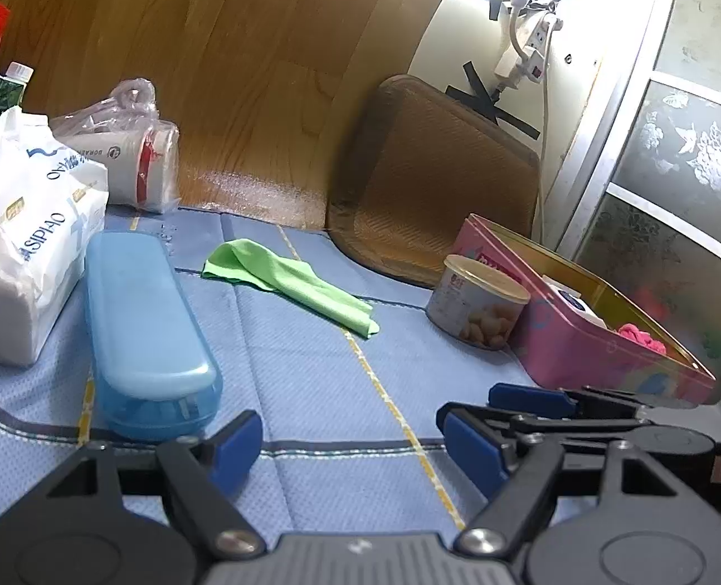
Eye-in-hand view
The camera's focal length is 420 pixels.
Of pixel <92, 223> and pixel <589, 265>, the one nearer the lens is pixel <92, 223>.
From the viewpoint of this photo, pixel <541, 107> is 639 millimetres away.
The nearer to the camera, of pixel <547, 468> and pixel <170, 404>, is pixel <547, 468>.
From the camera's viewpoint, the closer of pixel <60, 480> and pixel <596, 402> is pixel <60, 480>.
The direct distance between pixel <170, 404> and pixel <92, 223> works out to 150 millimetres.
